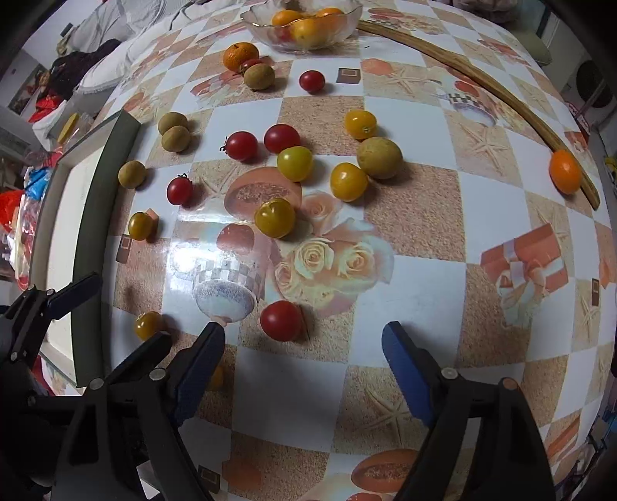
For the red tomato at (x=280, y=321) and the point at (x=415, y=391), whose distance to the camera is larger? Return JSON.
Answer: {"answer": "red tomato at (x=280, y=321)"}
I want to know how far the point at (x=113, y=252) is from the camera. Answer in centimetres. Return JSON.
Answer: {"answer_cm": 16.7}
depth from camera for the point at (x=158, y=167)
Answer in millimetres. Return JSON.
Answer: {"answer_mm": 172}
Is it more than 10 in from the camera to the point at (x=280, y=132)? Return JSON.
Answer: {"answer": false}
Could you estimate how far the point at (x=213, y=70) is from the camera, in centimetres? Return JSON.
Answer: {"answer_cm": 18.9}
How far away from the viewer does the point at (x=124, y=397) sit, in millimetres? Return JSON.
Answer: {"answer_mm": 57}
